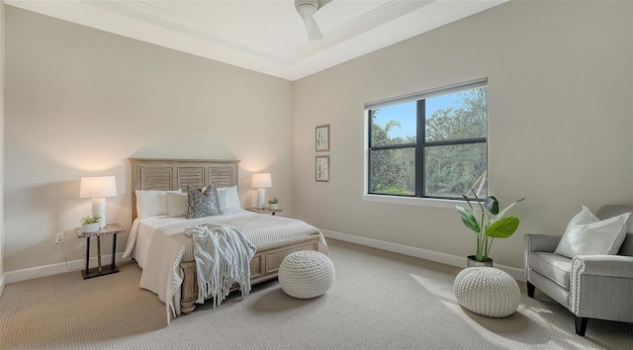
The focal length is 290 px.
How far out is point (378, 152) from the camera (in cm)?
473

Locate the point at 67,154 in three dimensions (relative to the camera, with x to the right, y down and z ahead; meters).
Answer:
(-3.07, -0.25, 3.55)

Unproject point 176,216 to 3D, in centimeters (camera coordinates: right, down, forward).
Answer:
(-185, 54, 380)

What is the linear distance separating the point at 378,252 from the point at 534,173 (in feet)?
7.25

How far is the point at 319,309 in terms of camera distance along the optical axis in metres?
2.56

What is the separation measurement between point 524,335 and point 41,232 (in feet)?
16.4

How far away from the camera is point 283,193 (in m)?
5.88

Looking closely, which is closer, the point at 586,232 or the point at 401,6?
the point at 586,232

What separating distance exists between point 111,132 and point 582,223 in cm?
535

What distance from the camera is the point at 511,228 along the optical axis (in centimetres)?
288

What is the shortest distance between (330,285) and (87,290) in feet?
8.30

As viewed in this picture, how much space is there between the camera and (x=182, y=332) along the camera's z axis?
7.29 ft

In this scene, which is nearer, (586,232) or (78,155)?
(586,232)

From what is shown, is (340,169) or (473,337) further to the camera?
(340,169)

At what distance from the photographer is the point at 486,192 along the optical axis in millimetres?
3508

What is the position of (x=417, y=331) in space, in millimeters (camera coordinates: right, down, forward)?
(785, 1215, 2232)

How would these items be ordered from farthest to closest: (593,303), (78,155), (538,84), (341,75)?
(341,75) > (78,155) > (538,84) > (593,303)

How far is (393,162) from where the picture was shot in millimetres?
4531

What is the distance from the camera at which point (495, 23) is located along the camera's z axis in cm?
336

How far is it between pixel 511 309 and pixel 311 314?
5.47 ft

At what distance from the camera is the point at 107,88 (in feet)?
12.5

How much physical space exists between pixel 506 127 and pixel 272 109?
395 centimetres

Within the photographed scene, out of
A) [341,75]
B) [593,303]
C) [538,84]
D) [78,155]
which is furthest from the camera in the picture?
[341,75]
